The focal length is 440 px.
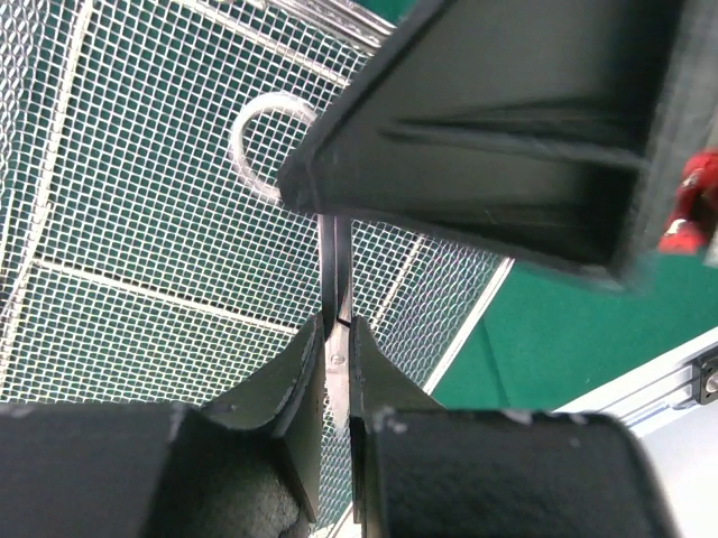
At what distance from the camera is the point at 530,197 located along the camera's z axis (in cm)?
9.4

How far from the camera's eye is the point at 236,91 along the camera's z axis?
0.226m

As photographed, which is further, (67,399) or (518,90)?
(67,399)

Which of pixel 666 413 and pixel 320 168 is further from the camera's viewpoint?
pixel 666 413

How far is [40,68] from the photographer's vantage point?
0.201 meters

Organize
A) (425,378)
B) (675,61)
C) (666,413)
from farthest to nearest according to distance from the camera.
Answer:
(666,413) > (425,378) > (675,61)

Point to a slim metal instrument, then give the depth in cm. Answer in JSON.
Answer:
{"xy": [334, 270], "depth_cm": 13.6}

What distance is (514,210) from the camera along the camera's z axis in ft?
0.316

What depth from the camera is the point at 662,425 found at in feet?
1.558

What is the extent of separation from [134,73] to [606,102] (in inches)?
8.36

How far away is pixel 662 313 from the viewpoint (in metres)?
0.389

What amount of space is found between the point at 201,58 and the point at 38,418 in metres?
0.223

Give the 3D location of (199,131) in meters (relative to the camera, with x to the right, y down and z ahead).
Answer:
(-0.082, -0.074, 0.229)

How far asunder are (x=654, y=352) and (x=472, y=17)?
0.440 metres

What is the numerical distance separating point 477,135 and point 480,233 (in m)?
0.021

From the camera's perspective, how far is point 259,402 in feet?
0.248

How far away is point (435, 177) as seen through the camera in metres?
0.098

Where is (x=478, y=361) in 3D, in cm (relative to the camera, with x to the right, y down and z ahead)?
(9.9, 7.1, 35.6)
